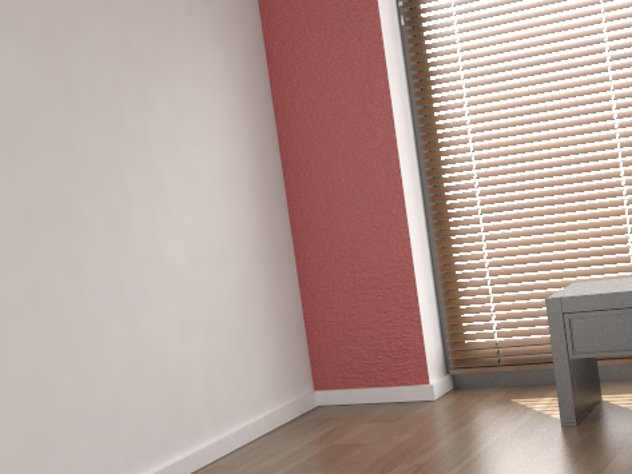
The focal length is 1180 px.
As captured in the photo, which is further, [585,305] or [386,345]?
[386,345]

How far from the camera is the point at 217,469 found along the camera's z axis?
3952 millimetres

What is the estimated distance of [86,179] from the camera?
362 cm

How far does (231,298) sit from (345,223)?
654mm

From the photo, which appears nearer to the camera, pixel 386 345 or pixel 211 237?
pixel 211 237

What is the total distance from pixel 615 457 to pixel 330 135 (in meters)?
1.84

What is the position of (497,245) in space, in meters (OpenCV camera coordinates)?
(0.70, 0.03, 4.73)

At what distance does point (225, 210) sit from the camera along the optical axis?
4.40 m

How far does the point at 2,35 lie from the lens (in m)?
3.33

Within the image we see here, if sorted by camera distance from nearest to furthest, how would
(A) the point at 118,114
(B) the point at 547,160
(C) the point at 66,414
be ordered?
(C) the point at 66,414, (A) the point at 118,114, (B) the point at 547,160

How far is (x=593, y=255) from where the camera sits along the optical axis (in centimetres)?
457

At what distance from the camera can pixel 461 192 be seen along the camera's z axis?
478 centimetres

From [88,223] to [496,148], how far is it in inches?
72.1

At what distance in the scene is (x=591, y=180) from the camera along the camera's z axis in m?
4.55

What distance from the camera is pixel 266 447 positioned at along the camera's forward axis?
4196mm

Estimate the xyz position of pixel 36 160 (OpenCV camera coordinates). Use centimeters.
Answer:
(-81, -22, 340)

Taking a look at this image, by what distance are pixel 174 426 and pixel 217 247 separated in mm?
727

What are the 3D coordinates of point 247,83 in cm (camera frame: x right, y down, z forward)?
(-27, -60, 468)

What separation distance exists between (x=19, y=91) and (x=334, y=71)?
1667 mm

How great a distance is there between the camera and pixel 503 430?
157 inches

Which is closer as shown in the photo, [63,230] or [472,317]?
[63,230]

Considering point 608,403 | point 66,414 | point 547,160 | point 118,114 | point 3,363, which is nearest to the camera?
point 3,363

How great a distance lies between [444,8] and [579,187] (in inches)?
33.8
